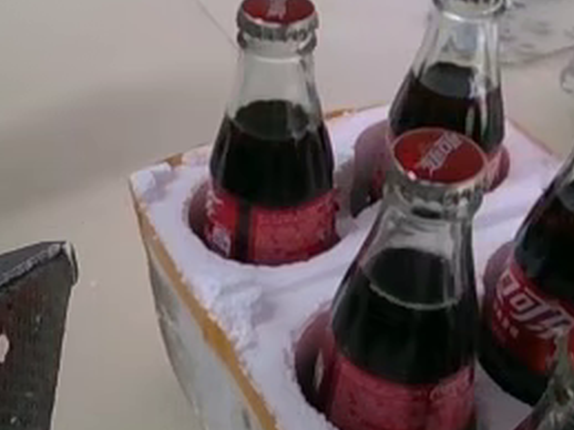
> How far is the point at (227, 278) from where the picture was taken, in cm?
It's 31.8 centimeters away.
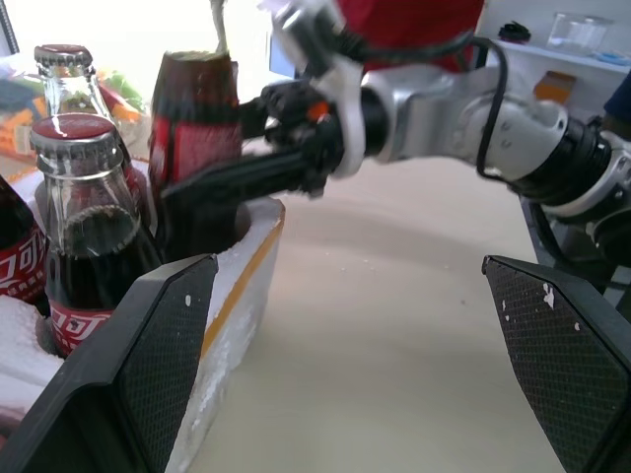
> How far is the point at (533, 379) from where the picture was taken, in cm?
It's 8.0 centimeters away.
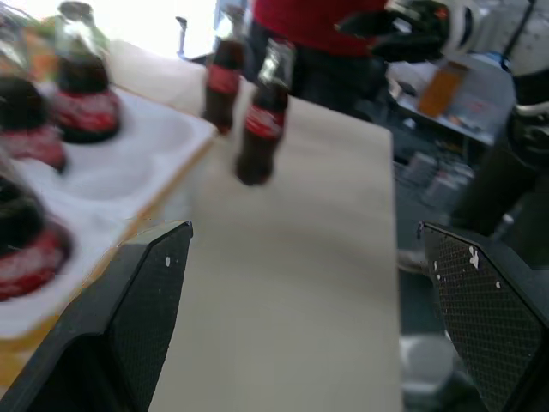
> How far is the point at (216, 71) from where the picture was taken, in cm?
It's 45.7 centimeters away.
